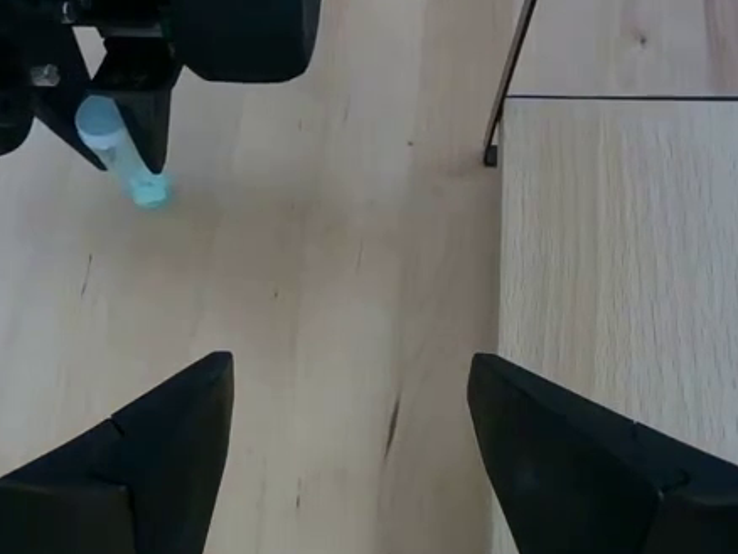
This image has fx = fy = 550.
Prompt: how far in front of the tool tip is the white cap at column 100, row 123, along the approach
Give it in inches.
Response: 6in

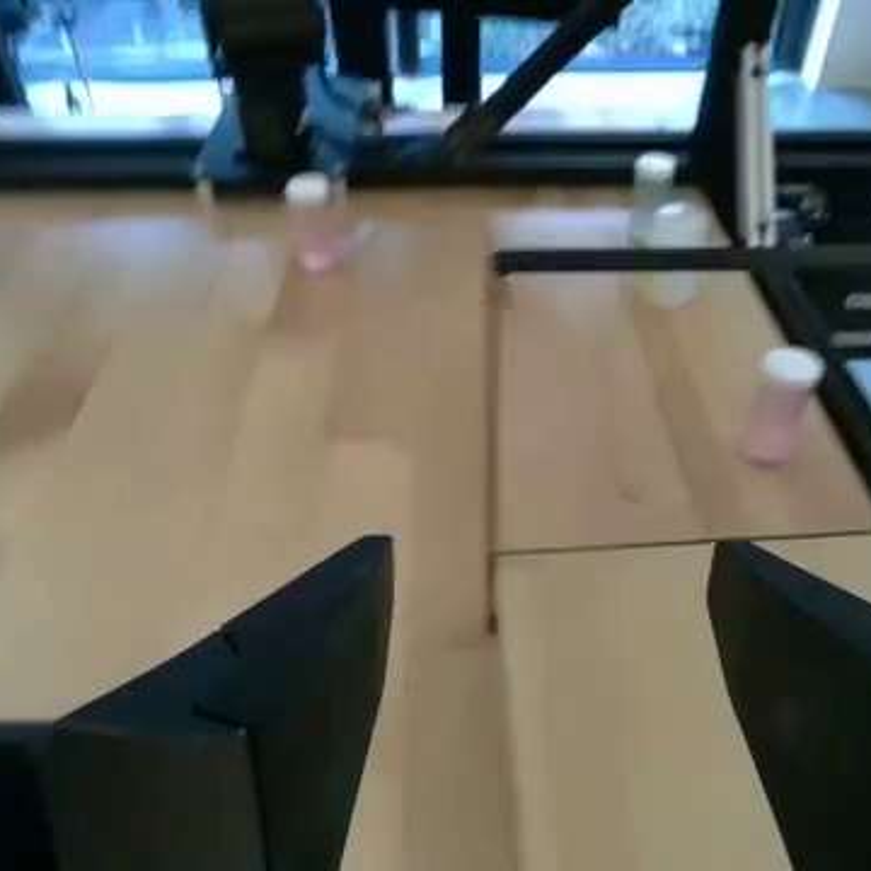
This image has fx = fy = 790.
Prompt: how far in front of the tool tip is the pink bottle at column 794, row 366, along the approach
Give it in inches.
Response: 11in

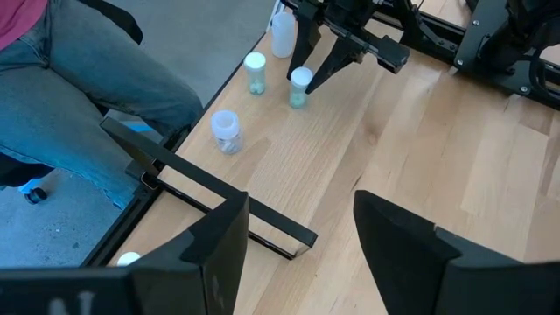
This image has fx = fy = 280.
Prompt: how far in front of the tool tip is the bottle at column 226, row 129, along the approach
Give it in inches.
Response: 9in

